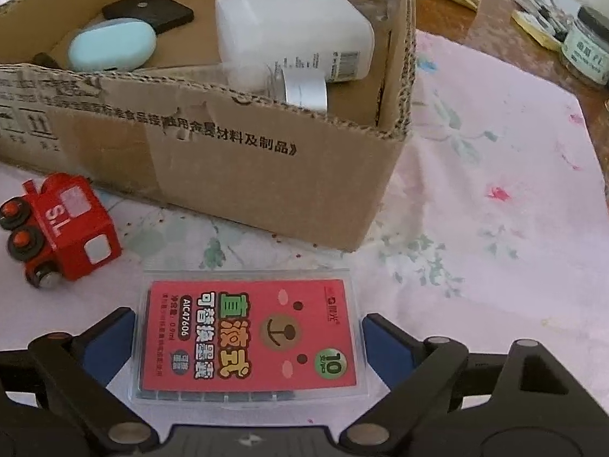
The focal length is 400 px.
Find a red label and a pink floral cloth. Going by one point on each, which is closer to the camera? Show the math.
Red label: pixel (267, 334), depth: about 13.0 cm
Pink floral cloth: pixel (490, 245), depth: about 19.4 cm
Compare the depths: 13.0 < 19.4
Closer: red label
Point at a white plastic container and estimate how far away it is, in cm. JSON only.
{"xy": [304, 30], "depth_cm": 19.9}
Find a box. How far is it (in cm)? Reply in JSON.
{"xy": [277, 167], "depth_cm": 15.0}
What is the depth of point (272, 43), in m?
0.20
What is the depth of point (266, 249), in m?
0.19
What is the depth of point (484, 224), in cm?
20.2
